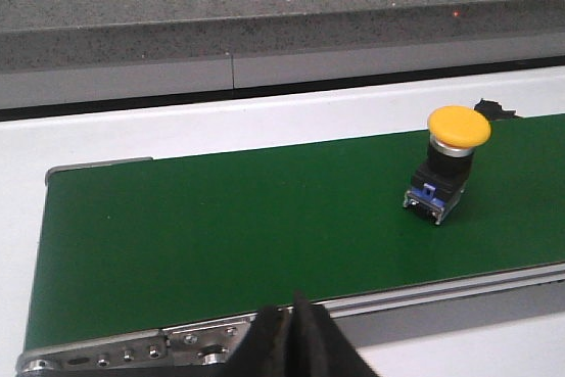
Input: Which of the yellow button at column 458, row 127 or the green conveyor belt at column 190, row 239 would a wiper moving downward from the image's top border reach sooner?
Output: The yellow button
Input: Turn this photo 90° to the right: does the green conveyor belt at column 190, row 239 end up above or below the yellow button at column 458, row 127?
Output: Above
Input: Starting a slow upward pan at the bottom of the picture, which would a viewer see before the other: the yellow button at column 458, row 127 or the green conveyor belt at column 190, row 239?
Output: The green conveyor belt
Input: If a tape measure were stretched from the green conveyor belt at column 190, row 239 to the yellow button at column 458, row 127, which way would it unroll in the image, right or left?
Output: Right
